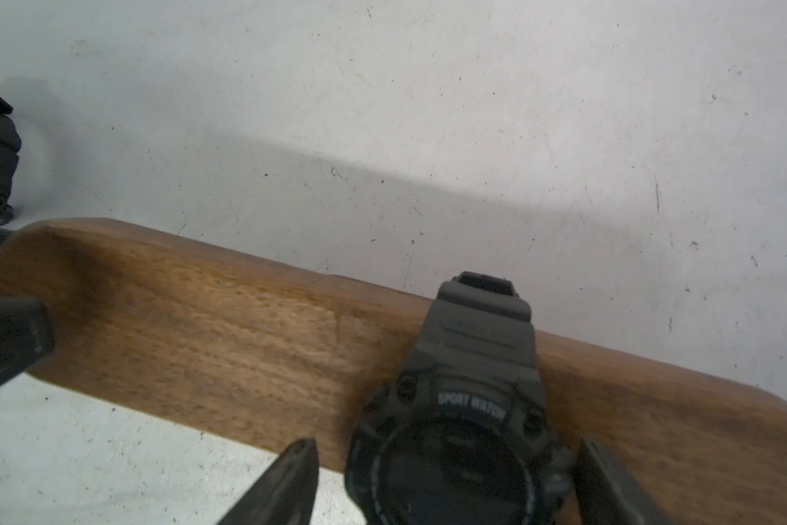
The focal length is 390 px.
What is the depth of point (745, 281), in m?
0.180
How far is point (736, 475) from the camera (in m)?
0.096
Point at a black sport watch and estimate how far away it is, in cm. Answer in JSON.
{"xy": [459, 465], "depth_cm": 8.6}
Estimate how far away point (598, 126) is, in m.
0.197
